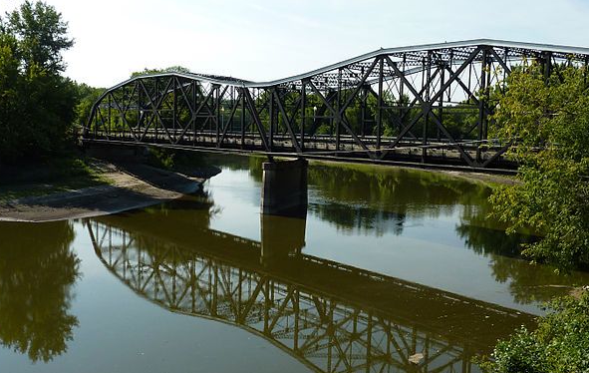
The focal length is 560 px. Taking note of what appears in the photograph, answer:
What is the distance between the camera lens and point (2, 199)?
143ft

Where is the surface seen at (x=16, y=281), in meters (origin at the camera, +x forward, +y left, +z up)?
(26.20, 12.60, -4.35)

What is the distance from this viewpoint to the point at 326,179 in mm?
71320

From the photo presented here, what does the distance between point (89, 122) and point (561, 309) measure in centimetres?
6588

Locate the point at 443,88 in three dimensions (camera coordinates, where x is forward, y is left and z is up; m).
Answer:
(33.90, -9.23, 6.06)

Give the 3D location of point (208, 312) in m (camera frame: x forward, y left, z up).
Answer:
(22.50, 3.42, -5.07)

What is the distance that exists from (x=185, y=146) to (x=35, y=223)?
1861 cm

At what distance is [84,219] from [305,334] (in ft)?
91.4

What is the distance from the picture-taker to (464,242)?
34.0 metres

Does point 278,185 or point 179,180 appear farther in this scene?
point 179,180

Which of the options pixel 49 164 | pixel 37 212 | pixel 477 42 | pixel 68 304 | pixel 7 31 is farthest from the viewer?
pixel 7 31

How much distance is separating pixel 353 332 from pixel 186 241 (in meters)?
18.7

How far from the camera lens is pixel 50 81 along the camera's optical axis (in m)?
56.8

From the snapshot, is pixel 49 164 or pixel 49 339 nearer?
pixel 49 339

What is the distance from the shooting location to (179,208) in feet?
158

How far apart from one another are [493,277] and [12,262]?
79.2 ft

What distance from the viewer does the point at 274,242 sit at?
35.6 m

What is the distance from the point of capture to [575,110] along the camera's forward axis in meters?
14.2

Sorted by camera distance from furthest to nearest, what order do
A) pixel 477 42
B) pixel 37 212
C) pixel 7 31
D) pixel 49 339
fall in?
pixel 7 31, pixel 37 212, pixel 477 42, pixel 49 339

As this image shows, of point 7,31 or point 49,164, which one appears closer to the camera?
point 49,164

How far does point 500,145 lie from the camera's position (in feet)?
95.5

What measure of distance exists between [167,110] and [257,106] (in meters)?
16.7

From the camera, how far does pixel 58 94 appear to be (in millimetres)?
57372
